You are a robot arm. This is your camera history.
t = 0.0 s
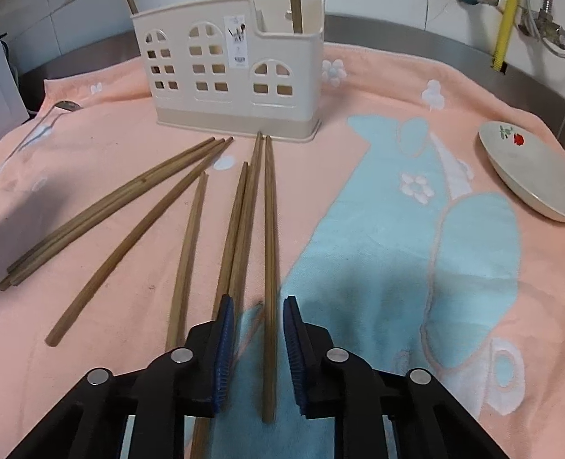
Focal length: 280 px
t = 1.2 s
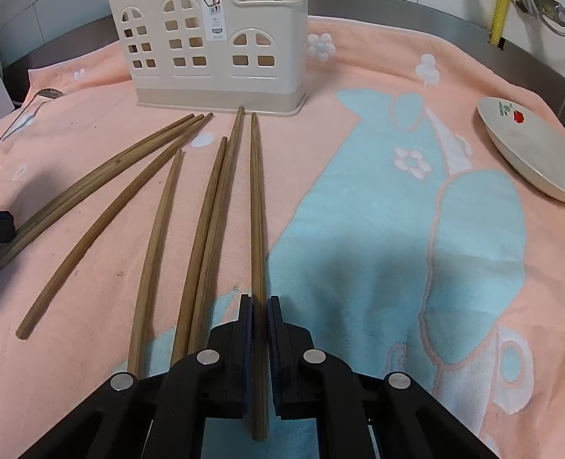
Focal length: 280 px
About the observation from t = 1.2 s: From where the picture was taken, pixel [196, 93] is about 23.5 centimetres away.
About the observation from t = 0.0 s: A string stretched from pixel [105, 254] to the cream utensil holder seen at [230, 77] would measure 18.5 centimetres.
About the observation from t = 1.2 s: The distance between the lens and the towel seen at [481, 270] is 13.9 centimetres.
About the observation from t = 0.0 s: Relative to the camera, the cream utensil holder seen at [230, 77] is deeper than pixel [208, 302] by 7.2 centimetres.
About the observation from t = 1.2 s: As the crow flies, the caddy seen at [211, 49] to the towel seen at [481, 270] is 26.1 centimetres.
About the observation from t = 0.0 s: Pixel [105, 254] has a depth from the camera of 17.0 centimetres.
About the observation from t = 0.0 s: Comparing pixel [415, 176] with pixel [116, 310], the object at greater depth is pixel [415, 176].
